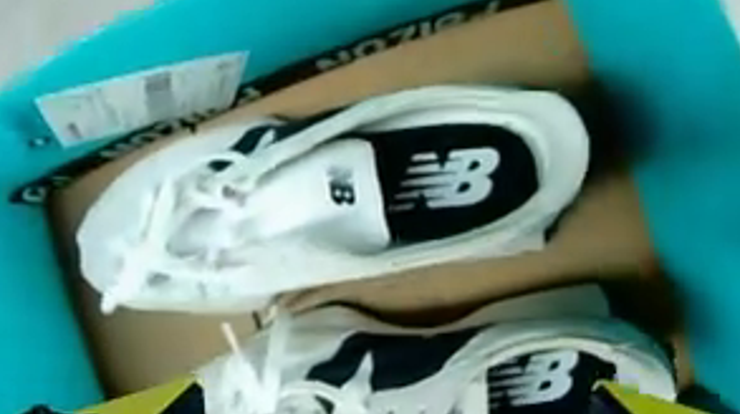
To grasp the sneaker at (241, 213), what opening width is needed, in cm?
I'd estimate 7.2 centimeters.
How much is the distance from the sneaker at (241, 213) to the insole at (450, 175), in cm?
It's about 10.8 centimeters.
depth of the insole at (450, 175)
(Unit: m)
Roughly 0.275 meters.
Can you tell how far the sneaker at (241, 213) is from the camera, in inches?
Somewhere near 9.2 inches.
